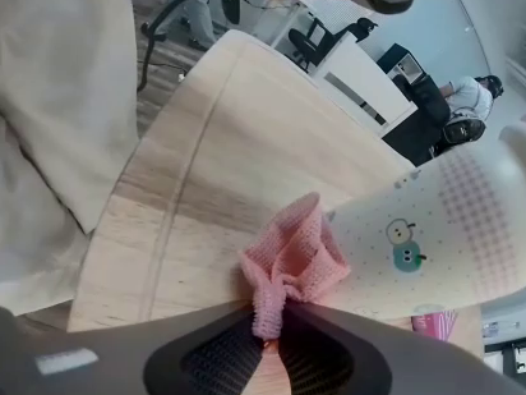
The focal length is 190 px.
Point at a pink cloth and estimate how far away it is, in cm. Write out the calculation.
Location: (294, 260)
Endpoints: (259, 235), (317, 298)
Size in the image = sqrt((317 - 259)**2 + (298 - 235)**2) = 86 px
Real size ~ 5.1 cm
Depth = focal length * real size / size in the image = 190 * 5.1 / 86 = 11.3 cm
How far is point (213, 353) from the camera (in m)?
0.062
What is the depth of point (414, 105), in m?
0.524
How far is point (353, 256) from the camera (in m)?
0.106
